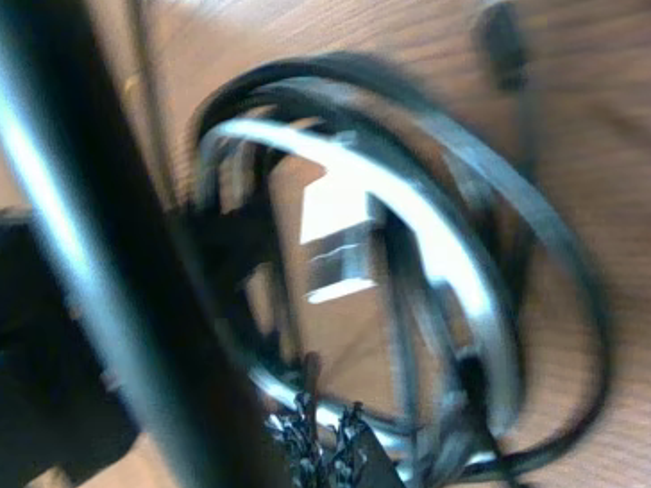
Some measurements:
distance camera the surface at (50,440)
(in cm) About 11.5 centimetres.
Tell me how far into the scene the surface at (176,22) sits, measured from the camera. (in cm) 71.2 centimetres, roughly.
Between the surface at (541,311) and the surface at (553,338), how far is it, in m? About 0.011 metres apart.
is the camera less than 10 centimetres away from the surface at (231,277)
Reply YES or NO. NO.
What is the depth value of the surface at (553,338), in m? The surface at (553,338) sits about 0.206 metres away.
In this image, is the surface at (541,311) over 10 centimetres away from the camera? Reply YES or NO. YES.
